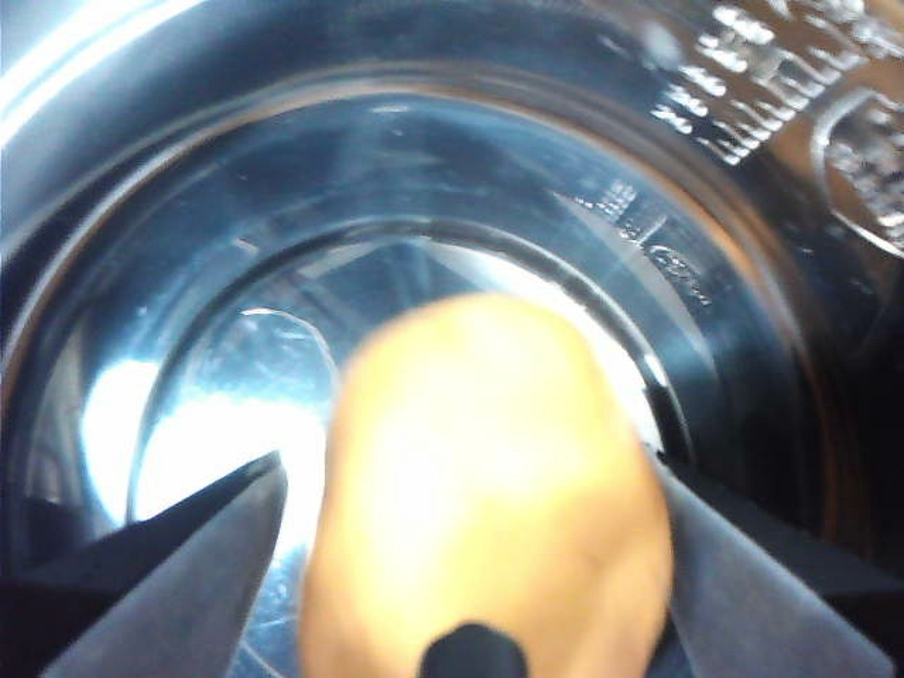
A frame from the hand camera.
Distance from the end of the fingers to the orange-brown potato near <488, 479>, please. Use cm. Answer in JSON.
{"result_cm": 5.1}
